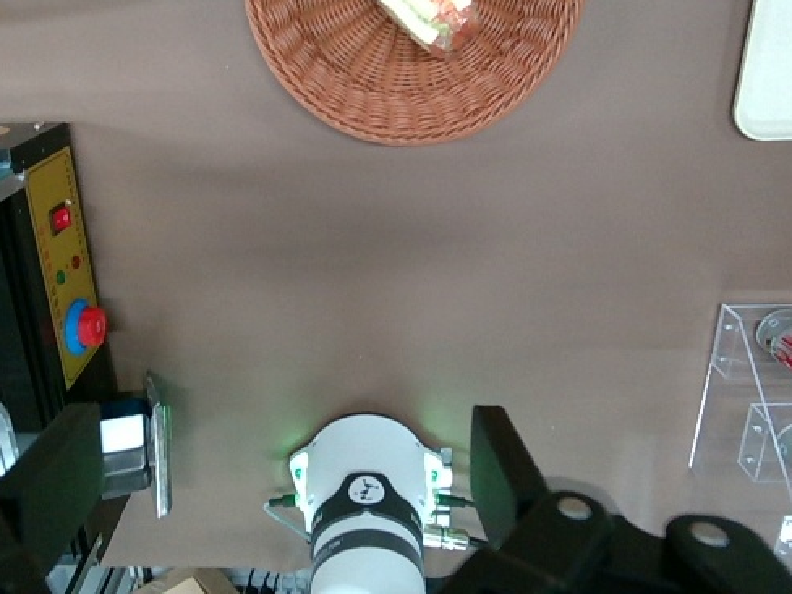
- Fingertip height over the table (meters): 0.492
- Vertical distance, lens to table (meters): 0.626
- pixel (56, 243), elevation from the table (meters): 0.079
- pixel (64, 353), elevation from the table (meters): 0.105
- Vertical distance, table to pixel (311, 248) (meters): 0.000
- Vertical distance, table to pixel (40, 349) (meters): 0.127
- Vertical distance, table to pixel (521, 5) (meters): 0.015
